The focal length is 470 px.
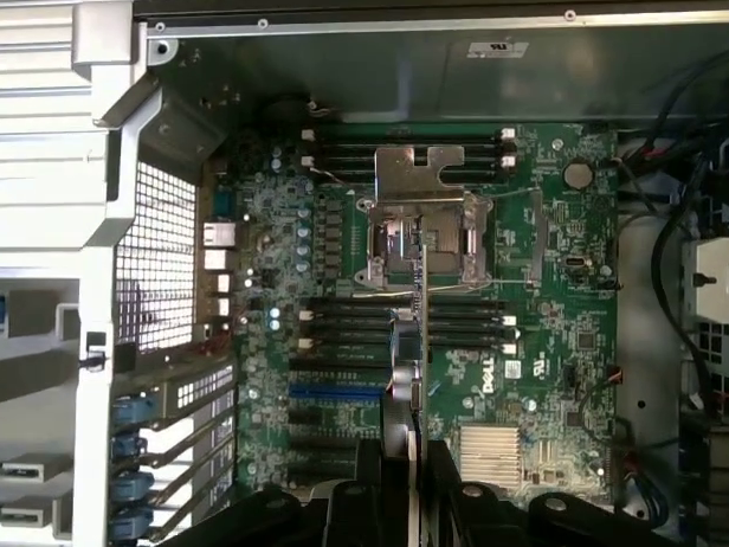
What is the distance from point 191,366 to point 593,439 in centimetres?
28.8

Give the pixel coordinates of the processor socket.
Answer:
(420, 236)

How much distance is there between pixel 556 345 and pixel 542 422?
0.189 ft

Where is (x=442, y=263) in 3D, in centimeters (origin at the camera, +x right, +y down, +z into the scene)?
(5.8, -0.8, 34.8)

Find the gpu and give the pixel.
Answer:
(420, 328)

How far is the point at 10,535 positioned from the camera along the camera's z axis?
15.51 inches

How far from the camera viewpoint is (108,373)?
0.217 metres

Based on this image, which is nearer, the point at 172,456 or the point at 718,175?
the point at 172,456

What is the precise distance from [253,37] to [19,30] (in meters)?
0.321

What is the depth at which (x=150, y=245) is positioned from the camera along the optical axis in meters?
0.272

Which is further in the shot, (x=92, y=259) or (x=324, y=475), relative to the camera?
(x=324, y=475)

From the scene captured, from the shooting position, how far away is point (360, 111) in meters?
0.347

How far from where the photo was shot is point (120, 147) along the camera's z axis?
0.767ft

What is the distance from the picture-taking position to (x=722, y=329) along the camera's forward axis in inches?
12.29

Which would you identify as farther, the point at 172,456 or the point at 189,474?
the point at 189,474

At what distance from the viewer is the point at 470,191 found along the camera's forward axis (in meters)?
0.351

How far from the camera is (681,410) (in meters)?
0.337

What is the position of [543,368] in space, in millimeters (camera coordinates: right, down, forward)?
(132, 70, 342)

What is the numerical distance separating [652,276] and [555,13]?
204 mm
